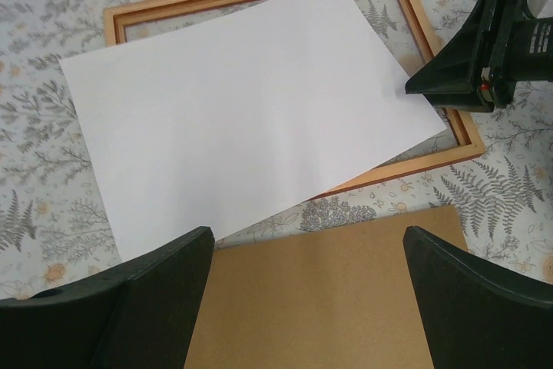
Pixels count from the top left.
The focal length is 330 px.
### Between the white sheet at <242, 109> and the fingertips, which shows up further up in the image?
The white sheet at <242, 109>

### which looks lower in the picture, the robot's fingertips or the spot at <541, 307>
The spot at <541, 307>

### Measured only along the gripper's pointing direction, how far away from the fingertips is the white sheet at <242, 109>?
0.273 metres

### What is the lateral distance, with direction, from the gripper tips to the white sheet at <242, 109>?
Left 0.093 metres

